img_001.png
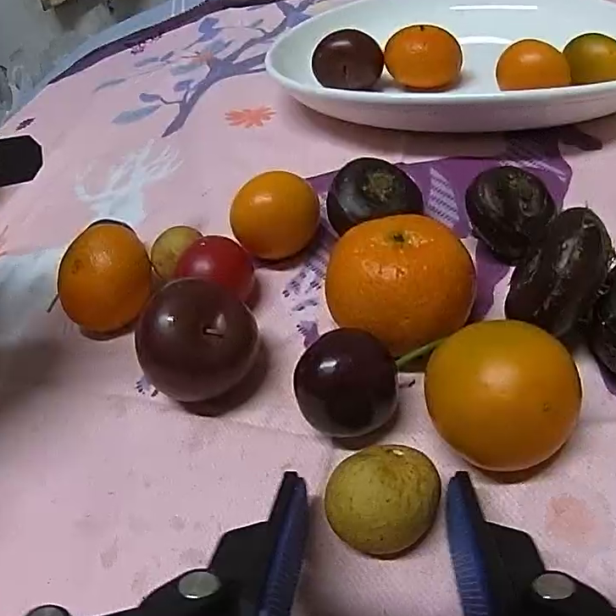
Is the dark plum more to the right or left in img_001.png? left
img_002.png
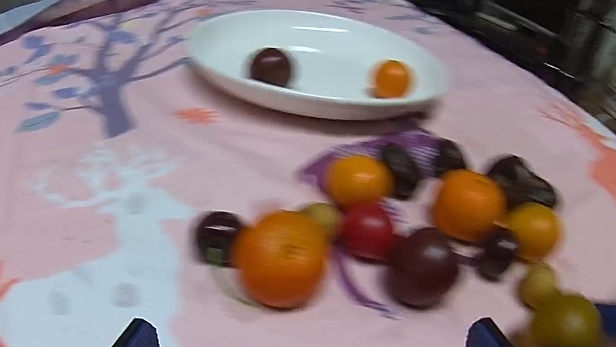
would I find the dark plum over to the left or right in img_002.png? left
